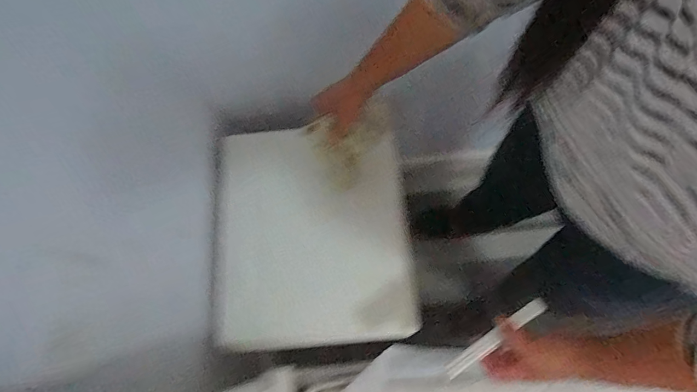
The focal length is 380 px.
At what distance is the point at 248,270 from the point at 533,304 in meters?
0.53

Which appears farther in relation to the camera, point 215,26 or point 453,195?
point 453,195

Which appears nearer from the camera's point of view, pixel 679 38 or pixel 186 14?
pixel 679 38

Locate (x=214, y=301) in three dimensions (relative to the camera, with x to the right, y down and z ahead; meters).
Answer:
(-0.257, 0.202, 0.740)

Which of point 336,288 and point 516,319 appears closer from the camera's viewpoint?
point 516,319

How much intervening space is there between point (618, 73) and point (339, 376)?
2.206 feet

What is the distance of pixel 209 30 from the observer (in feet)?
1.82

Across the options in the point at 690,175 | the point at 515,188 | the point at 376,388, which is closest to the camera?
the point at 690,175

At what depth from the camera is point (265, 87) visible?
0.69 m

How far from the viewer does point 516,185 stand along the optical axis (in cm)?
74.5

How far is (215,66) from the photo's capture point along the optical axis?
620 mm

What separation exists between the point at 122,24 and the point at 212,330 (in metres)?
0.52

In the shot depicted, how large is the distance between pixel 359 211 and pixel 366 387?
334mm

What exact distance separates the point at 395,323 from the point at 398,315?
1.8cm

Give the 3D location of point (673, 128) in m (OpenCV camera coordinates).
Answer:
(0.178, -0.037, 0.207)

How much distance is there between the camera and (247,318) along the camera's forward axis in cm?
73.9

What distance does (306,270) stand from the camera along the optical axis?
78.8 centimetres

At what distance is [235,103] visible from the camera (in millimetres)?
694

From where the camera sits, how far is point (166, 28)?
52.0 cm

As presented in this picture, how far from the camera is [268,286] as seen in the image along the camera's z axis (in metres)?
0.77

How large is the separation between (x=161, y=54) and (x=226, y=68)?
0.335ft

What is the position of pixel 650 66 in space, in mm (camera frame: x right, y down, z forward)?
(161, -69, 202)

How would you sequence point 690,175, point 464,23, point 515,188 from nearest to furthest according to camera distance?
point 690,175 → point 464,23 → point 515,188
